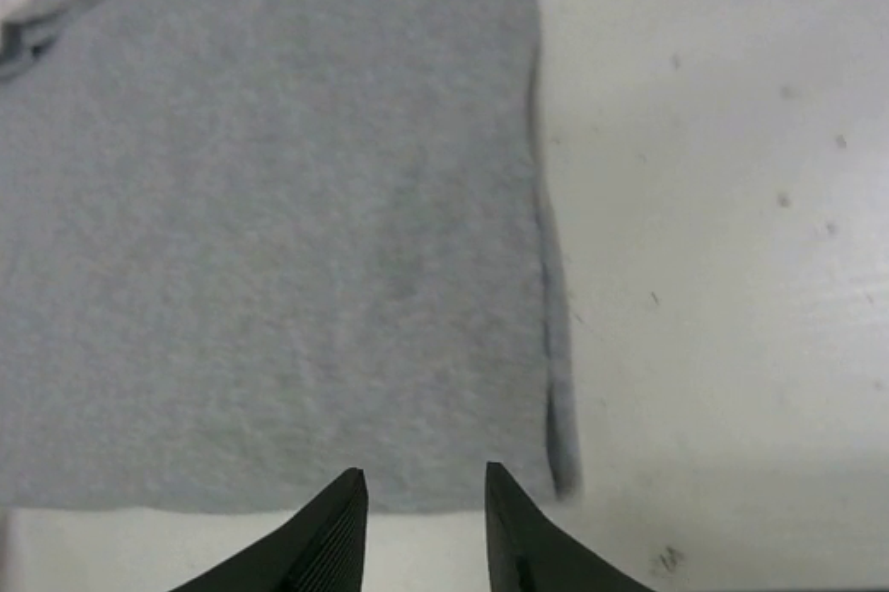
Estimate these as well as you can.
| the clothes at (258, 253) lateral side vs the fingertips | left |
| remaining stroke from the jaw tips to the clothes at (258, 253) (centimeters) | 17 |
